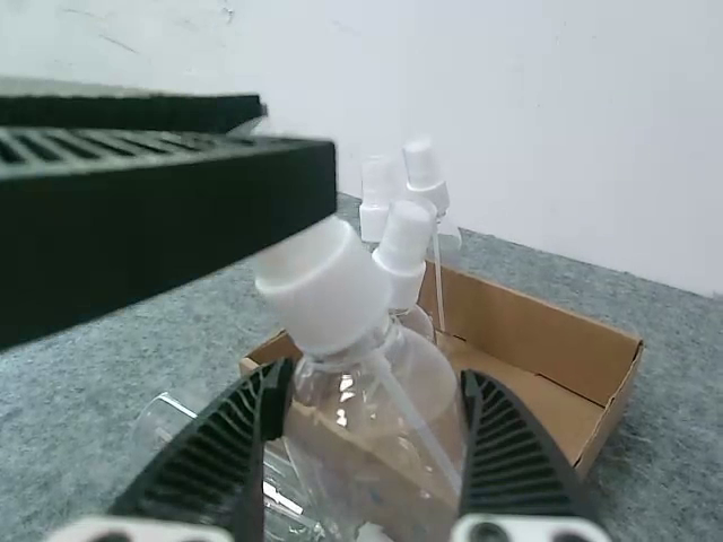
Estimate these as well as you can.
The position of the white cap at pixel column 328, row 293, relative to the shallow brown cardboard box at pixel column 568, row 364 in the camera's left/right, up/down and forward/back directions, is 5 in to the left, 2 in up and 8 in back.
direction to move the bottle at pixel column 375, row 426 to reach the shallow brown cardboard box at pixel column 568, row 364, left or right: right
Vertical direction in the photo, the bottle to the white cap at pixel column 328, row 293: up.
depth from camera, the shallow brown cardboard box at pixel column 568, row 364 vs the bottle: farther
